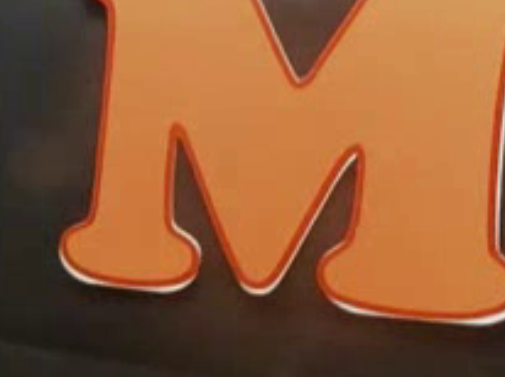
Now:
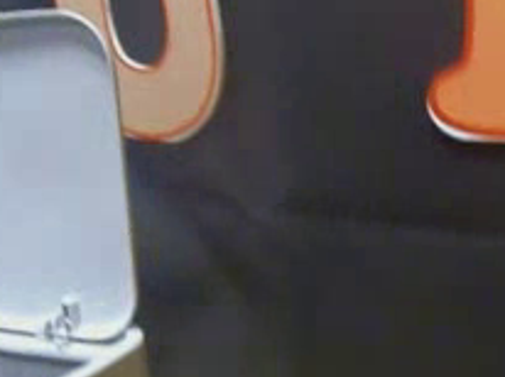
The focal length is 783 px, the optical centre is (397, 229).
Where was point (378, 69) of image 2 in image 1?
[26, 209]
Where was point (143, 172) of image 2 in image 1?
out of view
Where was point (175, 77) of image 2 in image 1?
out of view
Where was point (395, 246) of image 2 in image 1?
[30, 362]
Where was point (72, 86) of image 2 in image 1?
out of view
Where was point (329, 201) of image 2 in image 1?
out of view
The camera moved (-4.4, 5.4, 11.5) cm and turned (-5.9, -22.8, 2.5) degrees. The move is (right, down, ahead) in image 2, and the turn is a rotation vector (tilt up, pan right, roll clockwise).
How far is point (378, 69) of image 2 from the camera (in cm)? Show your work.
Match in image 1: (26, 209)
Lens distortion: too large to triangulate
Depth ≈ 54.7 cm
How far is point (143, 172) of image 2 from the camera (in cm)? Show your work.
Match in image 1: out of view, so can't triangulate
Depth ≈ 68.6 cm
